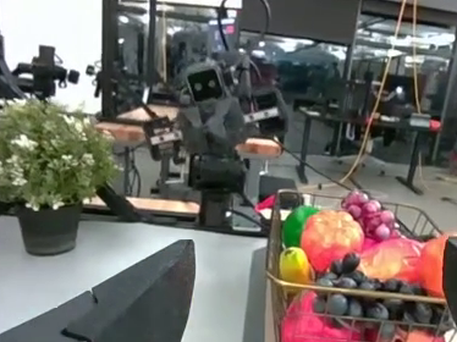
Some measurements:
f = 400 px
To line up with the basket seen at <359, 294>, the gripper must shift right.
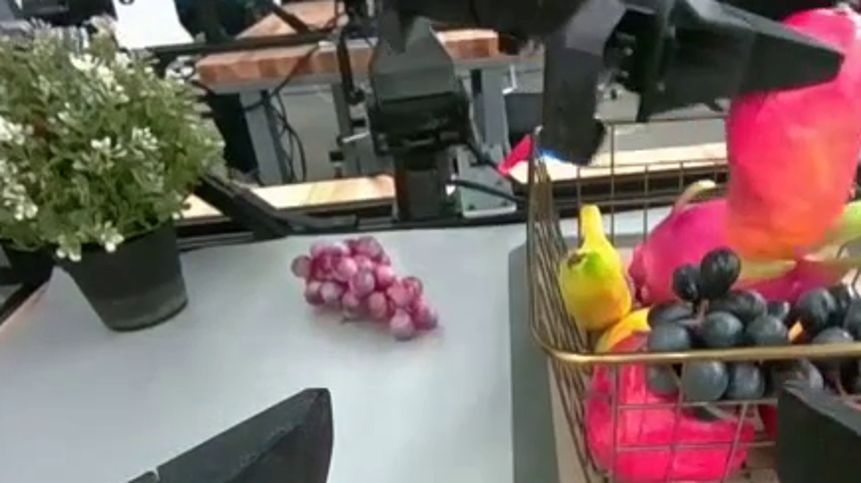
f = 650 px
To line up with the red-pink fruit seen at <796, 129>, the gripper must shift right.
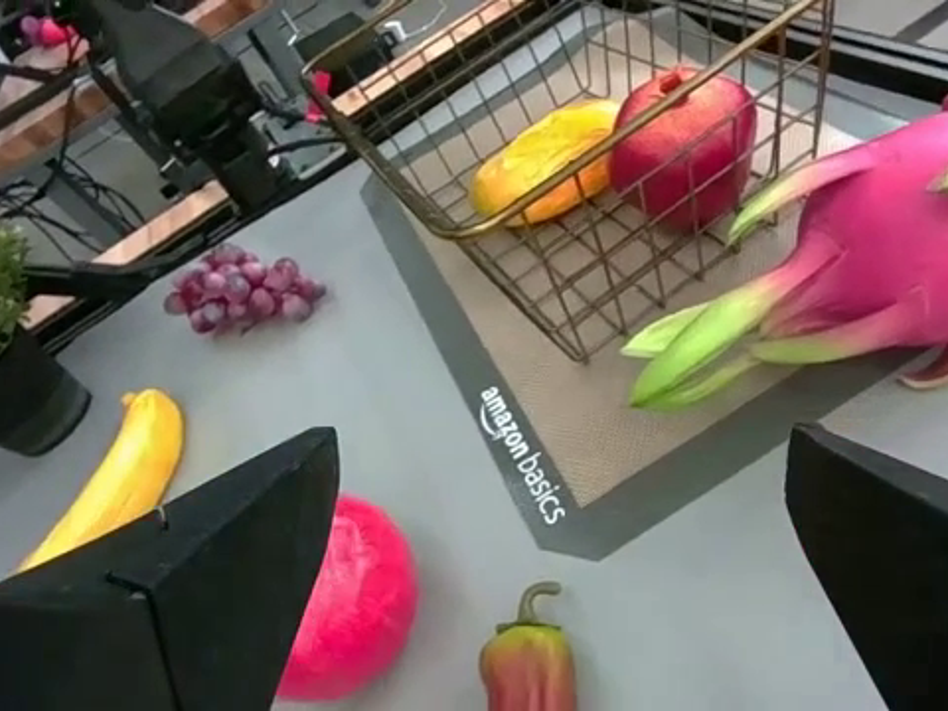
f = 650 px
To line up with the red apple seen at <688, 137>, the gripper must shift right.
